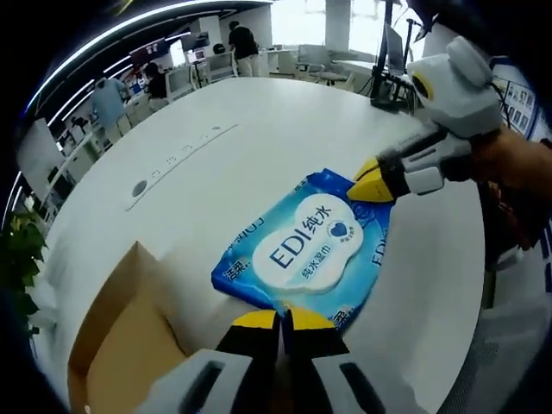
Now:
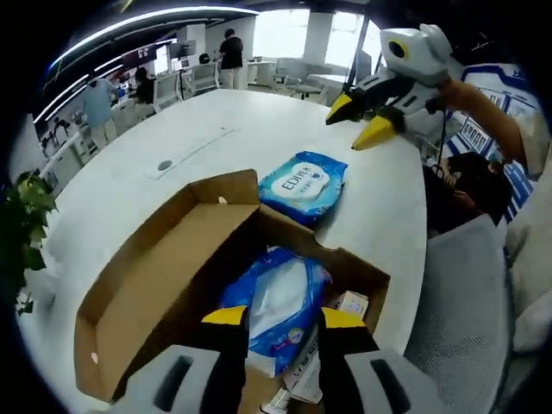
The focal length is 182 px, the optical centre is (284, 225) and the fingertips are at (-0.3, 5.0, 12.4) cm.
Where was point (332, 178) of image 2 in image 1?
[368, 233]
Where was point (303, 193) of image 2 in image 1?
[308, 279]
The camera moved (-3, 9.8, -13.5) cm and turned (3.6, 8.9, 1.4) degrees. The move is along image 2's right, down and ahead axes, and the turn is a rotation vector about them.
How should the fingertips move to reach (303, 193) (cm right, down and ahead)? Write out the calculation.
Match in image 1: (308, 279)
Lens distortion: small
Corrected for the turn = (308, 279) rotated by (-3.6, -8.9, -1.4) degrees = (281, 291)
Shift in y = 291 - 193 = 98 px
Pixels from centre = 291 - 225 = 66 px
Depth = (focal length · move down - pixels from centre · move ahead) / shift = (182 · 9.8 - 66 · (-13.5)) / 98 = (1783.6 - (-891)) / 98 = 2674.6 / 98 = 27.3 cm
Right of the camera = (x - centre x) · depth / focal length = (303 - 284) · 27.3 / 182 = 2.9 cm
Down from the camera = (y - centre y) · depth / focal length = (193 - 225) · 27.3 / 182 = -4.8 cm
From the fingertips = (right, down, depth) - fingertips = (2.9, -4.8, 27.3) - (-0.3, 5.0, 12.4) = (3.2, -9.8, 14.9) cm
Between the fingers? no
